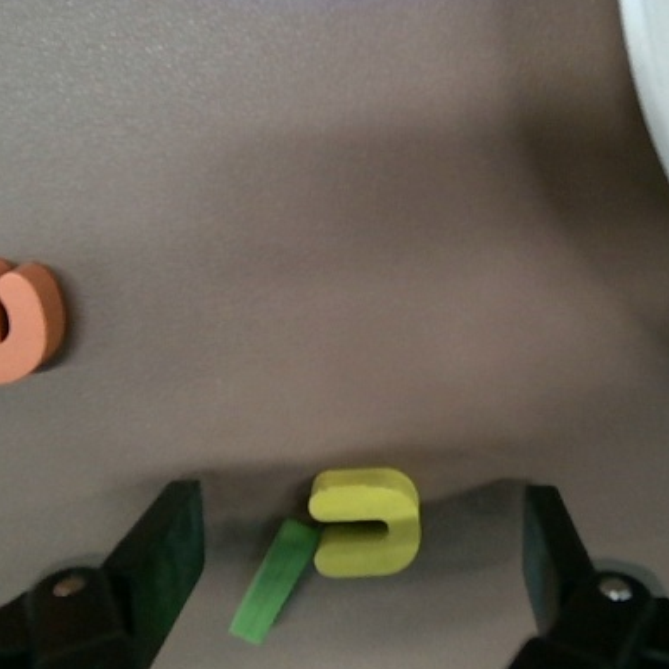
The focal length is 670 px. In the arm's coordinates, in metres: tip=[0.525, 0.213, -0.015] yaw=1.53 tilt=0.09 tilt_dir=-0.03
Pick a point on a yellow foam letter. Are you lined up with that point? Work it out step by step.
Yellow foam letter: pixel (367, 505)
Going straight down, the gripper lands at: (368, 510)
Gap right in the image: about 0.001 m
Gap up in the image: about 0.011 m
Image right, in the arm's axes = (cos(yaw), sin(yaw)) = (cos(1.53), sin(1.53)) = (0.041, 0.999)
Image up, in the arm's axes = (-sin(yaw), cos(yaw)) = (-0.999, 0.041)
Move = gap right * image right + gap up * image up = 0.001 * (0.041, 0.999) + 0.011 * (-0.999, 0.041) = (-0.011, 0.001) m
New position = tip + move = (0.525, 0.213) + (-0.011, 0.001) = (0.514, 0.214) m
Length of the move = sqrt((-0.011)^2 + 0.001^2) = 0.011 m
Lined up (within 0.02 m)? 0.011 < 0.02, so yes
